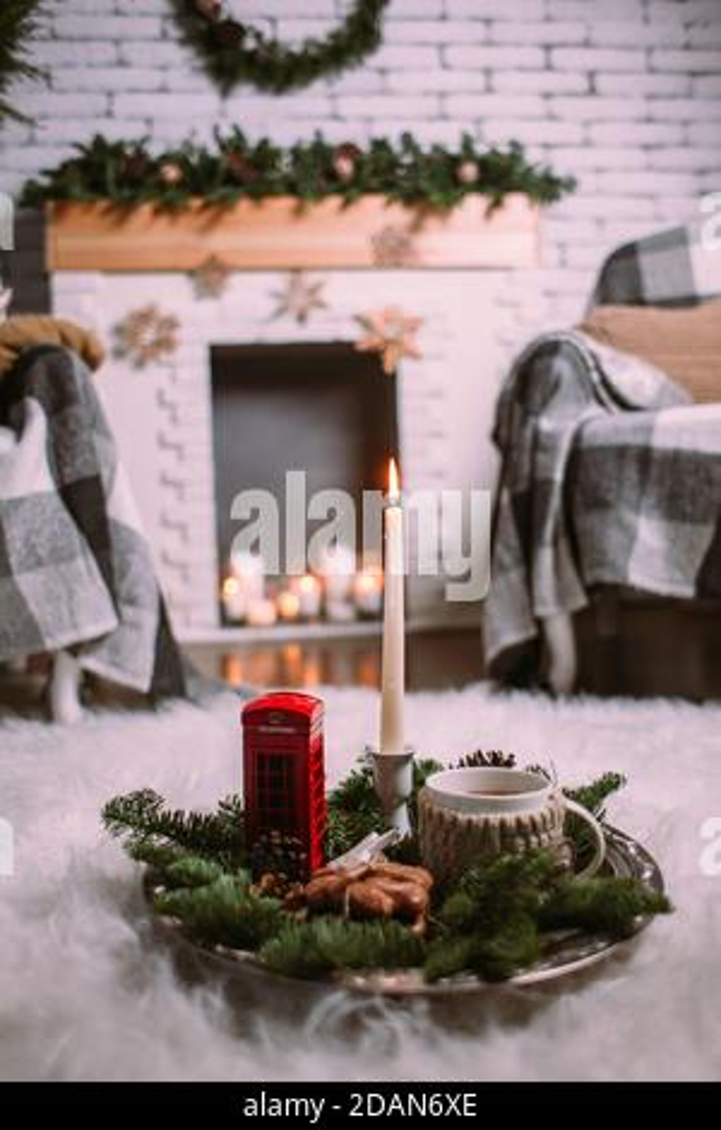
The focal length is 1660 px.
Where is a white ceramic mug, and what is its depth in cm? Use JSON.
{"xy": [496, 816], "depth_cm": 112.2}
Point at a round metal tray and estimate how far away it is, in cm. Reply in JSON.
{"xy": [462, 984], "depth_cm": 102.0}
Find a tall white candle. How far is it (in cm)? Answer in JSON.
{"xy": [392, 623], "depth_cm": 116.7}
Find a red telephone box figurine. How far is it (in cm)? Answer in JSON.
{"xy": [284, 775], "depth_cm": 116.6}
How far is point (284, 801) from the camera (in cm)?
116.3
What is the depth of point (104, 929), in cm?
121.6
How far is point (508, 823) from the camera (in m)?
1.119
